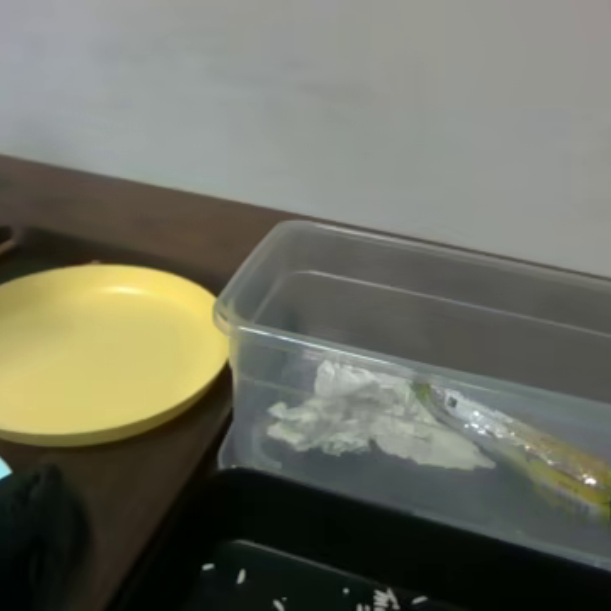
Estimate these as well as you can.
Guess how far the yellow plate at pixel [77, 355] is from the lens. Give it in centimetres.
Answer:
36.5
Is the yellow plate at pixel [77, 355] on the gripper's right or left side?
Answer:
left
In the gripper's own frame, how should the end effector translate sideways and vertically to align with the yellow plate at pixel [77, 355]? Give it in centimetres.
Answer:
17.1 to the left, then 11.2 down
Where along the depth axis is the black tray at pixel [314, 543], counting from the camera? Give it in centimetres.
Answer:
25.8
